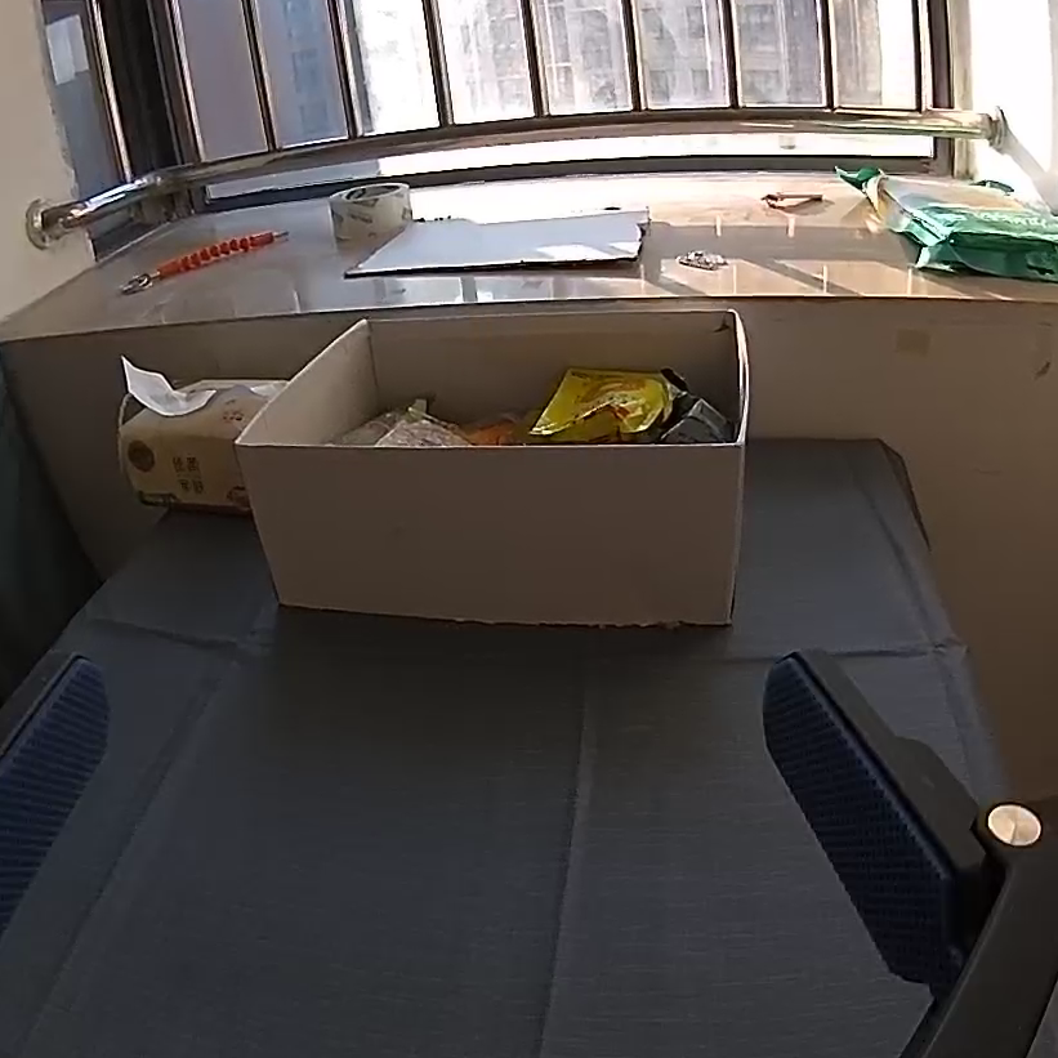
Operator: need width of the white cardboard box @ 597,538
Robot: I'd estimate 27.6 cm.
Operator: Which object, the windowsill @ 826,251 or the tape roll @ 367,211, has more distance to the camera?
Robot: I'd go with the tape roll.
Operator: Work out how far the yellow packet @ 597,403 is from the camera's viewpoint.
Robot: Around 51.0 cm.
